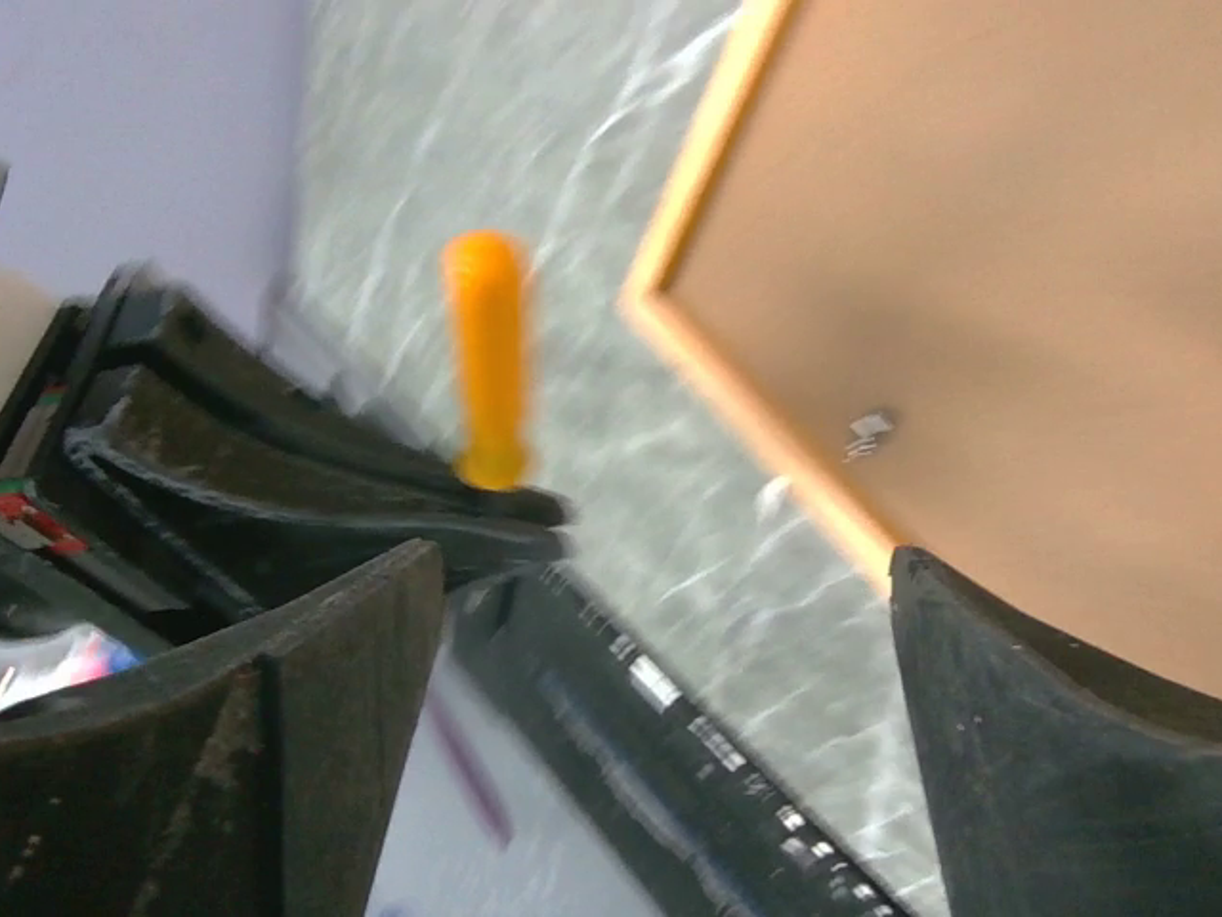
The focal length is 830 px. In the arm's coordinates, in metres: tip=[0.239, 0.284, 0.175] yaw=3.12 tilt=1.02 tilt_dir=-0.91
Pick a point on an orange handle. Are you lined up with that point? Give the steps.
Orange handle: pixel (482, 258)
Spot straight below the gripper: (1033, 464)
Offset right in the image: about -0.042 m
Offset up in the image: about 0.055 m
Image right, in the arm's axes = (cos(yaw), sin(yaw)) = (cos(3.12), sin(3.12)) = (-1.000, 0.022)
Image up, in the arm's axes = (-sin(yaw), cos(yaw)) = (-0.022, -1.000)
Move = offset right * image right + offset up * image up = -0.042 * (-1.000, 0.022) + 0.055 * (-0.022, -1.000) = (0.041, -0.056) m
Goal = tip + move = (0.239, 0.284) + (0.041, -0.056) = (0.280, 0.228) m
Distance to move = sqrt(0.041^2 + (-0.056)^2) = 0.069 m
Lined up (within 0.02 m)? 0.069 >= 0.02, so no
